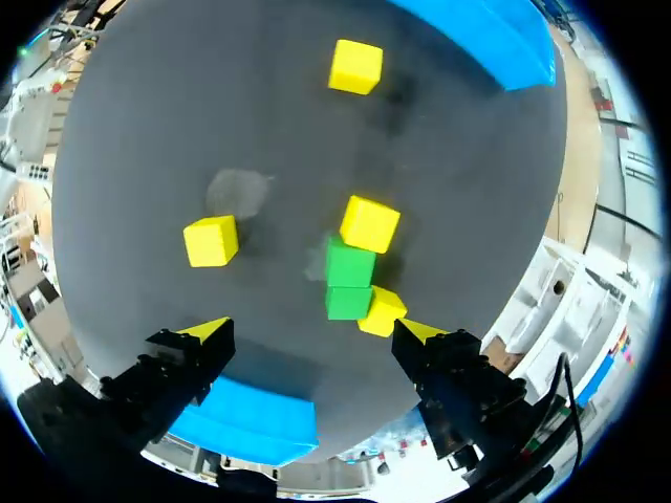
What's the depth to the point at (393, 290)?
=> 0.183 m.
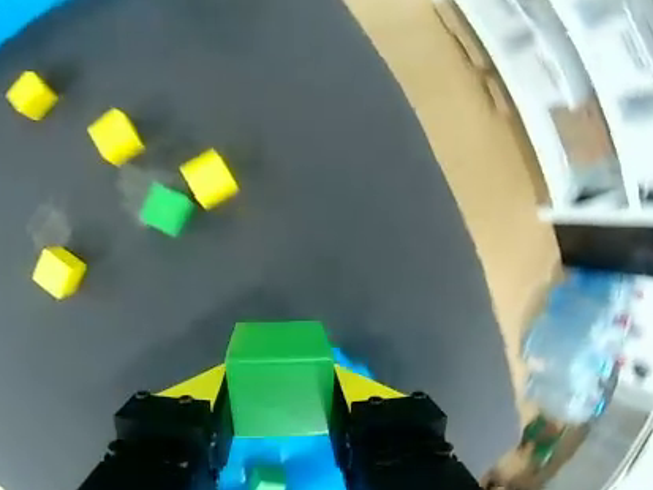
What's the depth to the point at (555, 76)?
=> 0.900 m.
